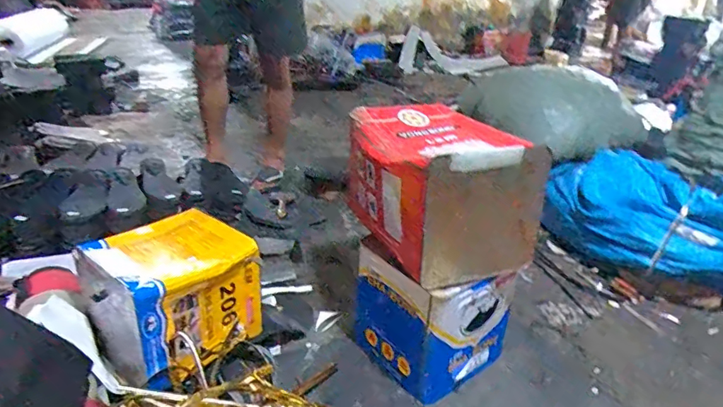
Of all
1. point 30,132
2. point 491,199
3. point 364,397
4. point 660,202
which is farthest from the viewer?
point 30,132

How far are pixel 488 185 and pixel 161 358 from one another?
634 mm

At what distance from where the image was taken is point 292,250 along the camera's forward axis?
1350 millimetres

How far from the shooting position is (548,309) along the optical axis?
1.188m

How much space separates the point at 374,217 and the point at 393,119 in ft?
0.717

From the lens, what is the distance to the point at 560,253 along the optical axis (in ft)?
4.528

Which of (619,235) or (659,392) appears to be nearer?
(659,392)

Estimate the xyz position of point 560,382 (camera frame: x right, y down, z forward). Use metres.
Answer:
(0.402, 0.360, 1.008)

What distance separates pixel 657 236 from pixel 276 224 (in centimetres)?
96.4

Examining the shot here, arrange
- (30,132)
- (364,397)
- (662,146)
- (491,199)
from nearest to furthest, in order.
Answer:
(491,199), (364,397), (30,132), (662,146)

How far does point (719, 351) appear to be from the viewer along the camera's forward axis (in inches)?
43.09

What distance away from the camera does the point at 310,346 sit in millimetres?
1060

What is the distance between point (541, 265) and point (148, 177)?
1.126 metres

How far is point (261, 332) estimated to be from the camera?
1.034m

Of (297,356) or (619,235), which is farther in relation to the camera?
(619,235)

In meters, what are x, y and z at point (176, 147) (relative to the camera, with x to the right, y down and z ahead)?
(-0.791, -0.237, 2.119)

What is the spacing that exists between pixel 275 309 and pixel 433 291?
444 mm

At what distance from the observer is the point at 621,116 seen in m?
1.989

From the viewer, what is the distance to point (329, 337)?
1096 millimetres

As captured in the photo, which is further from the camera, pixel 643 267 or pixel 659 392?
pixel 643 267

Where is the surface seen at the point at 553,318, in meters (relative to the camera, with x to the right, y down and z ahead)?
(0.447, 0.267, 1.162)

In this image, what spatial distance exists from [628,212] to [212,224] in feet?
3.291

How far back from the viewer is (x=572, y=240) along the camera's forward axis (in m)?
1.361
